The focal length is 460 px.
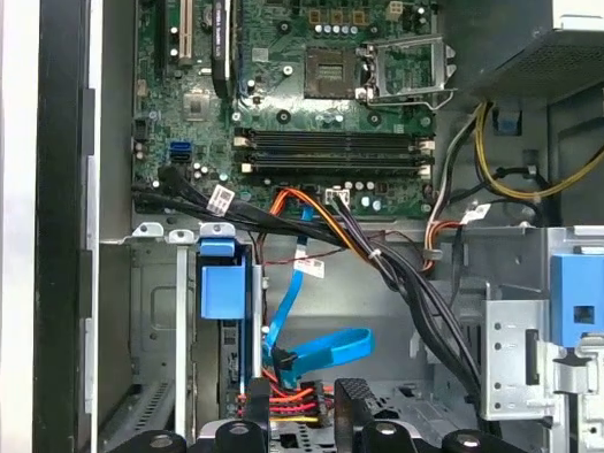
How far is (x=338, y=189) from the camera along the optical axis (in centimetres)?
35.6

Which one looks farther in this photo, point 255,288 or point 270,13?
point 270,13

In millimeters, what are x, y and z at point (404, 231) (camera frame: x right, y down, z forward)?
(86, 4, 391)

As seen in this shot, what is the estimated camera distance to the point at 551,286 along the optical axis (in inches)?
9.42

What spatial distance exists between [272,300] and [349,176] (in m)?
0.120

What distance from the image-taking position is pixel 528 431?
0.254 m

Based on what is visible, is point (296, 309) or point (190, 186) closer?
point (190, 186)

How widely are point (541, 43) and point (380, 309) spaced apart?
23.1 cm

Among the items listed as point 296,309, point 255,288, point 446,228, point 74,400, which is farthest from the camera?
point 296,309

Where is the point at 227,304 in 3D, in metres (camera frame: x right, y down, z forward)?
(-0.037, 0.039, 0.226)

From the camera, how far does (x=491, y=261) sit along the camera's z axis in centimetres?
29.5

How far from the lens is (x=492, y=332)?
23.5 cm

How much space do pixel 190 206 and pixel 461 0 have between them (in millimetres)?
257

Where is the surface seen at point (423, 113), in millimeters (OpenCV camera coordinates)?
(101, -94, 385)

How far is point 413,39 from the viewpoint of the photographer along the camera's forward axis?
0.367m

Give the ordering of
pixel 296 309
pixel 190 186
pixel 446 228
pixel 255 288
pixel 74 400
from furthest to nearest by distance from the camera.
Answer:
pixel 296 309, pixel 446 228, pixel 190 186, pixel 255 288, pixel 74 400

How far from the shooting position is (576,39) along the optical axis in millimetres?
260

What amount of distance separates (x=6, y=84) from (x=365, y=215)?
319 mm

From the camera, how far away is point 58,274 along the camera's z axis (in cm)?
20.0

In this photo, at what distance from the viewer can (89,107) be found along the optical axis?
8.20 inches

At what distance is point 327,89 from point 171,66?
12.7cm

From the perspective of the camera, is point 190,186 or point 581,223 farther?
point 581,223

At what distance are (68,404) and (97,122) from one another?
5.14 inches
